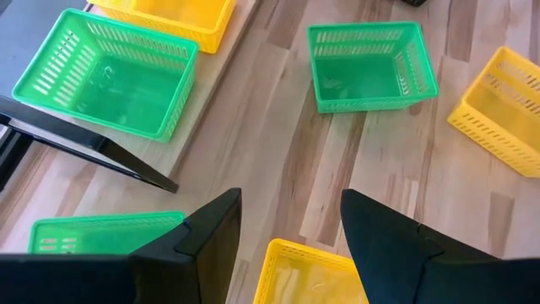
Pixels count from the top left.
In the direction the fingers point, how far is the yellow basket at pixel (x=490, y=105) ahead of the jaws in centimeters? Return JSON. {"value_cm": 29.5}
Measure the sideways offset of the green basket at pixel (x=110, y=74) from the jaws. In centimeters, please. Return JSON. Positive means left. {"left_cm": 20.8}
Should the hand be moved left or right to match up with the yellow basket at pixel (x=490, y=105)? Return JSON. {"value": "right"}
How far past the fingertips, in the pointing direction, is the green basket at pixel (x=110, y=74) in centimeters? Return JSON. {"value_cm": 24.6}
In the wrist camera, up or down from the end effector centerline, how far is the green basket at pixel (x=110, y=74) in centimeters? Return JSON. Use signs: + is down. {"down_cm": -3.4}
